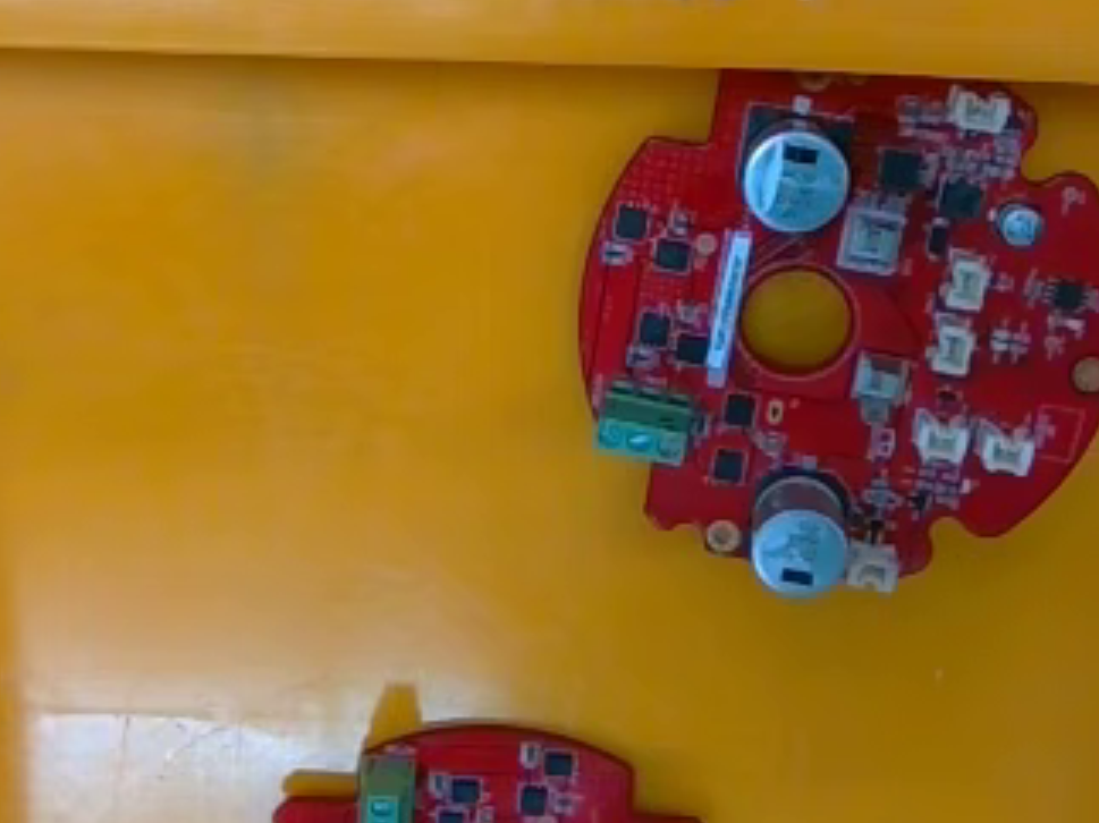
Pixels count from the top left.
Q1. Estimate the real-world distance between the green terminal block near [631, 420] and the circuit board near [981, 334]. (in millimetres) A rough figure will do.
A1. Approximately 60 millimetres

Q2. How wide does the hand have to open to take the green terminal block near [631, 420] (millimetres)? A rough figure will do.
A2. Approximately 15 millimetres

